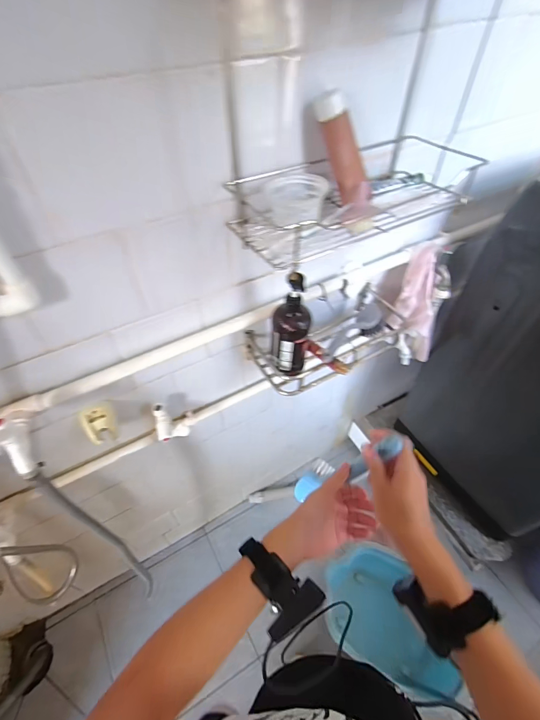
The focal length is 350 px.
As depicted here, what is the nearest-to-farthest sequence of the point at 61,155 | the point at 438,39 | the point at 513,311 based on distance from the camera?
the point at 61,155 → the point at 438,39 → the point at 513,311

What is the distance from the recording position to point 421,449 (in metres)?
1.241

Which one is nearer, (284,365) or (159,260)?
(159,260)

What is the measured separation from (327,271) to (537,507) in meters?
0.846

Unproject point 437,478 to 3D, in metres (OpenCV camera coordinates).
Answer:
(0.575, 0.406, 1.209)

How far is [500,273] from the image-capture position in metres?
0.758

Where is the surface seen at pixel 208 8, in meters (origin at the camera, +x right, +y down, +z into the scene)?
(-0.062, -0.355, 0.356)

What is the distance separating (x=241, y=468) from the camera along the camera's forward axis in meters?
1.213

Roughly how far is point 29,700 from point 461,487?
1454 millimetres

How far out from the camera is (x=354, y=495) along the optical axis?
469 millimetres

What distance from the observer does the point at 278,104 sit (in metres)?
0.464

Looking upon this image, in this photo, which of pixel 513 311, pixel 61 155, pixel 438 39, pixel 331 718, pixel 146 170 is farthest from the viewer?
pixel 513 311

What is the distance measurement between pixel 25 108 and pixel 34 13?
75 mm

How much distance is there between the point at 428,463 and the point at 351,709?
85.4 cm

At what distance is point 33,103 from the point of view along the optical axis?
343 millimetres

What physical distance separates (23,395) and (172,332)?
24.5cm

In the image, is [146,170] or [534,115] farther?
[534,115]

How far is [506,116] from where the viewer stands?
1.124m

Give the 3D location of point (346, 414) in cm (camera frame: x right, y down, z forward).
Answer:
(30.1, 21.5, 138.9)

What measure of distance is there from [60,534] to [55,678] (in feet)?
1.865

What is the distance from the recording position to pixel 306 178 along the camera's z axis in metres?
0.495

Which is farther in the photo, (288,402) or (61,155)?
(288,402)

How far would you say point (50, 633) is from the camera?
1142mm
